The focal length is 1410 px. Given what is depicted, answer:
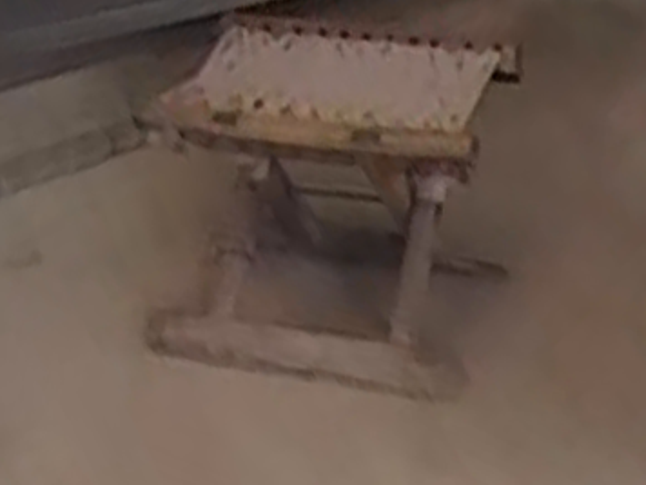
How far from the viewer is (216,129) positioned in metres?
1.06

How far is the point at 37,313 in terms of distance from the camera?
4.132 ft

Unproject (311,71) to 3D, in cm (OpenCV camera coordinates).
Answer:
(-1.0, -14.0, 115.5)

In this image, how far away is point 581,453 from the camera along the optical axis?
3.580 feet

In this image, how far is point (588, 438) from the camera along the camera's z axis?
1.11m

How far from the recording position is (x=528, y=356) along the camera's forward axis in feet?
3.87

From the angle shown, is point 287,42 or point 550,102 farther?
point 550,102

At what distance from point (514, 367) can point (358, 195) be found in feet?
0.67

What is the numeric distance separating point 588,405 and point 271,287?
277 millimetres

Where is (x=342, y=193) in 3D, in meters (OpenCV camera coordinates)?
(0.017, -0.043, 1.231)

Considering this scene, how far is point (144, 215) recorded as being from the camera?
1383 mm

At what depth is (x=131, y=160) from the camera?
5.021ft

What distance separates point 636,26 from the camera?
1852 mm

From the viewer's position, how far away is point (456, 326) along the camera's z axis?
115.9cm

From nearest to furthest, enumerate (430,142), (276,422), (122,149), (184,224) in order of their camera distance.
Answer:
(430,142) → (276,422) → (184,224) → (122,149)

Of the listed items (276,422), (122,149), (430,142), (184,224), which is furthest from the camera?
(122,149)

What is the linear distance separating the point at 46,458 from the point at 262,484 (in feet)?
0.55

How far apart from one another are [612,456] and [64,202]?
24.95 inches

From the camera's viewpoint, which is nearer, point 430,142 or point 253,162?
point 430,142

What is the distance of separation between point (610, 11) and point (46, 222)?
0.88 meters

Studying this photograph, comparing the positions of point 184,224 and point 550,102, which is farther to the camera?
point 550,102

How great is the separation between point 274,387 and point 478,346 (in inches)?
6.73

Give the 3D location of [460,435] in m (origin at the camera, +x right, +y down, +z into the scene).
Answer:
(0.107, 0.150, 1.102)
